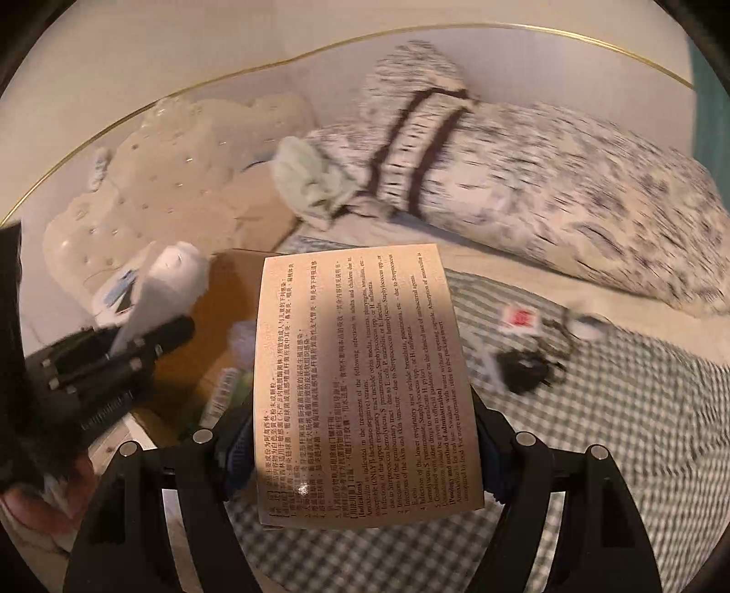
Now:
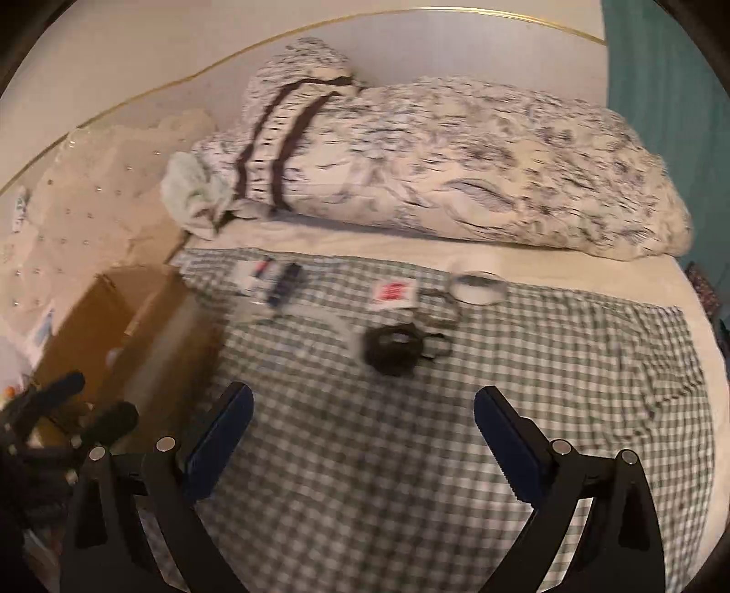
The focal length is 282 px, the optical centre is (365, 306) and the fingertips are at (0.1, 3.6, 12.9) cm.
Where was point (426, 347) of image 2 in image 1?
[548, 373]
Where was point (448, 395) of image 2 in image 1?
[561, 417]
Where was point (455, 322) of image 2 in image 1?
[568, 354]
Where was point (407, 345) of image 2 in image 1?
[533, 370]
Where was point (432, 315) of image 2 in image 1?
[551, 345]
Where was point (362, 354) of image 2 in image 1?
[496, 373]
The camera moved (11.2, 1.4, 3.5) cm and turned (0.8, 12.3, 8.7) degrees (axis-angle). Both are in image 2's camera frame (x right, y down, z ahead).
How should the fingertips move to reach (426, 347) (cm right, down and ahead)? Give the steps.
Match in image 1: (548, 373)
Lens distortion: too large to triangulate
Depth ≈ 32.9 cm
Right of the camera ≈ 7.3 cm
Down from the camera ≈ 4.9 cm
Offset = (right, down, depth) - fingertips = (7.3, 4.9, 32.9) - (0.1, 3.6, 12.9) = (7.2, 1.3, 20.0) cm
Would the fingertips close on that exact spot? no
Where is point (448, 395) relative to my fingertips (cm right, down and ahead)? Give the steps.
Match in image 1: (561, 417)
Lens distortion: too large to triangulate
Depth ≈ 28.2 cm
Right of the camera ≈ 9.0 cm
Down from the camera ≈ 9.6 cm
Offset = (right, down, depth) - fingertips = (9.0, 9.6, 28.2) - (0.1, 3.6, 12.9) = (8.9, 6.0, 15.3) cm
Would the fingertips close on that exact spot? no
